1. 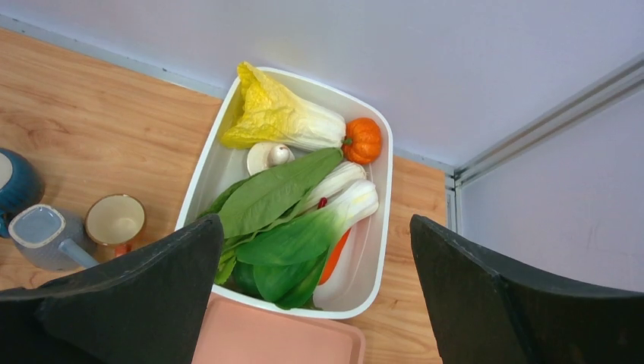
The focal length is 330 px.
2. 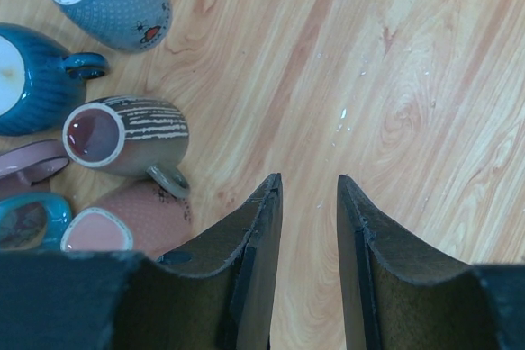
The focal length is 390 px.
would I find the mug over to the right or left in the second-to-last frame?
Left
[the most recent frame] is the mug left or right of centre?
Left
